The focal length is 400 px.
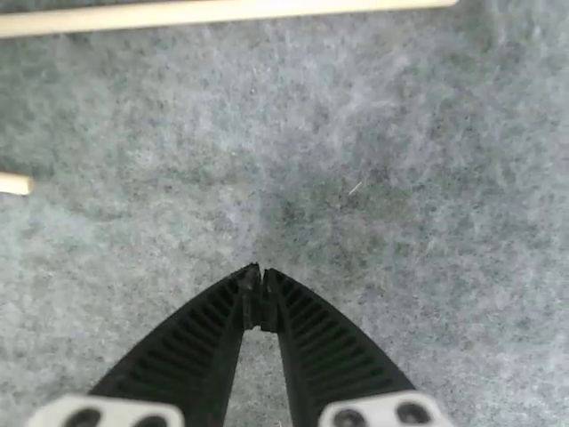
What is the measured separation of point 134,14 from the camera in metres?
0.11

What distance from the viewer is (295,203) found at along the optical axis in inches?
5.02

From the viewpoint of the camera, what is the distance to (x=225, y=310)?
10.6cm

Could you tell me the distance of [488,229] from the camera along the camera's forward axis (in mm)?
135

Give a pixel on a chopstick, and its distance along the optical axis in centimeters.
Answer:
[223,13], 11.3 centimeters

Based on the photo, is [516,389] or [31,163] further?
[516,389]

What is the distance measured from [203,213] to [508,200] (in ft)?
0.33

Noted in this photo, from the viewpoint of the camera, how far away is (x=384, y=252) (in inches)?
5.26

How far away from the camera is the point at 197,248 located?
0.423 feet

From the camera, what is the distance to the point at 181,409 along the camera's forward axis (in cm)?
7.6

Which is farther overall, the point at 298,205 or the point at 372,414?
the point at 298,205

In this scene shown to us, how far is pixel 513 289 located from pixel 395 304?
42 millimetres

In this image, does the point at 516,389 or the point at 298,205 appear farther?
the point at 516,389

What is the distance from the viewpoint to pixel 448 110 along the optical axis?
0.12 m

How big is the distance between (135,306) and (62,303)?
0.075 feet

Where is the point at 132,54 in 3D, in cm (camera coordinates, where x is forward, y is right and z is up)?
(11.4, -4.6, 4.5)

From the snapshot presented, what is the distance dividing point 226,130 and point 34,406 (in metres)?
0.12

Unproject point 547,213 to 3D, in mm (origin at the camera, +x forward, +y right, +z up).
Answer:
(135, 85, 0)
